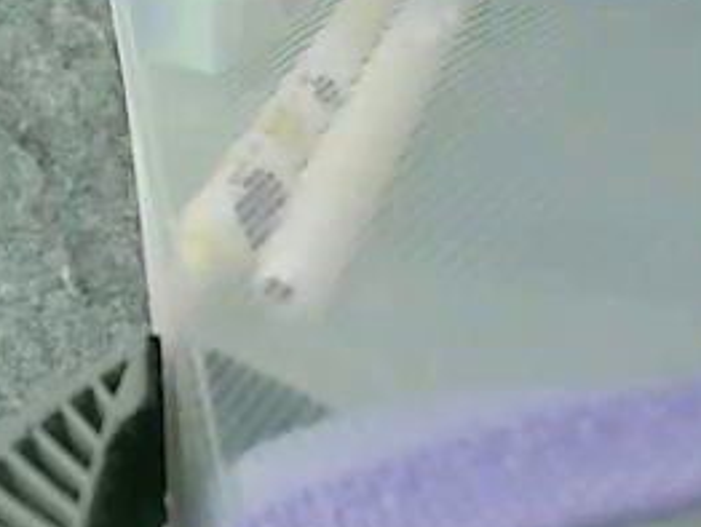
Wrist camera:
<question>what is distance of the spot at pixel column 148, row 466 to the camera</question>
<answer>12.0 cm</answer>
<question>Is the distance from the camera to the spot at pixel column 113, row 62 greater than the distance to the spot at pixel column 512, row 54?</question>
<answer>yes</answer>
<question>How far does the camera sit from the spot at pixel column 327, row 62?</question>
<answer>21.9 cm</answer>
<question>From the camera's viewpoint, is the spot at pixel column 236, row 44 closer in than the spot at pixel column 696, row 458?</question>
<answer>no</answer>
